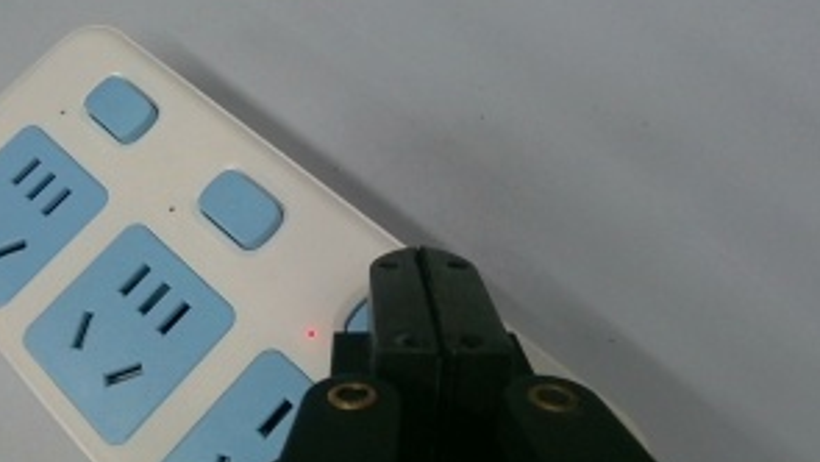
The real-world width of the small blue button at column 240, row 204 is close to 1.1 cm.
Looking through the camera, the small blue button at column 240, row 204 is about 12.2 cm away.
